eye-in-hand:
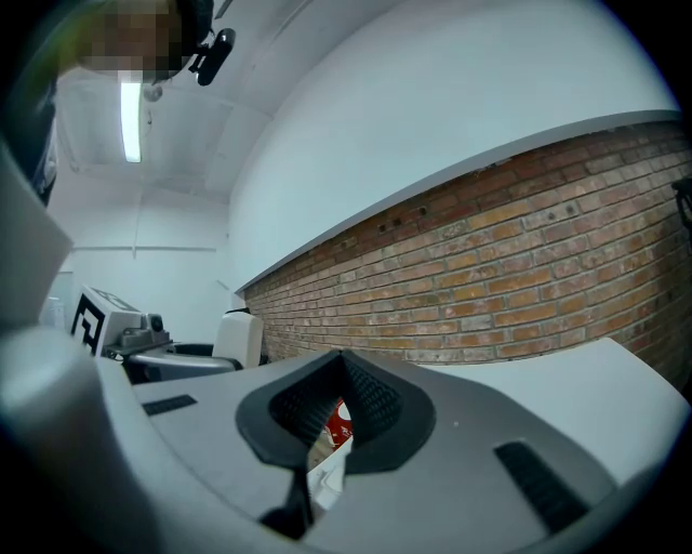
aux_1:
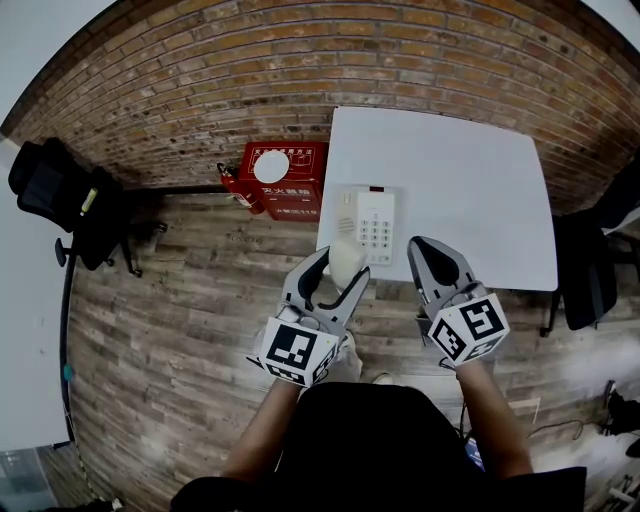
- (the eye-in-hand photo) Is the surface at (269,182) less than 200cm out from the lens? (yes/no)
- yes
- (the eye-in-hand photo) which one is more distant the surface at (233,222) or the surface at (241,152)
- In terms of distance to the camera, between the surface at (233,222) and the surface at (241,152) the larger belongs to the surface at (233,222).
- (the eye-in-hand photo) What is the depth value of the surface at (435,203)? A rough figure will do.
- The image puts the surface at (435,203) at a depth of 56cm.
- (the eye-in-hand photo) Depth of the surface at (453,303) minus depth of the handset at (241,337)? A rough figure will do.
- From the viewpoint, the surface at (453,303) is farther than the handset at (241,337) by approximately 41cm.
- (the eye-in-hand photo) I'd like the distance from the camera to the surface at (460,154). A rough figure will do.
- Looking through the camera, the surface at (460,154) is about 37cm away.
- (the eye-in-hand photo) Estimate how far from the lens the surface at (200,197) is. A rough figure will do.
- Seen from the camera, the surface at (200,197) lies at a depth of 206cm.
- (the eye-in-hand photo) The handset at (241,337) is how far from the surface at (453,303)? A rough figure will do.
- The segment joining the surface at (453,303) and the handset at (241,337) has a length of 64cm.
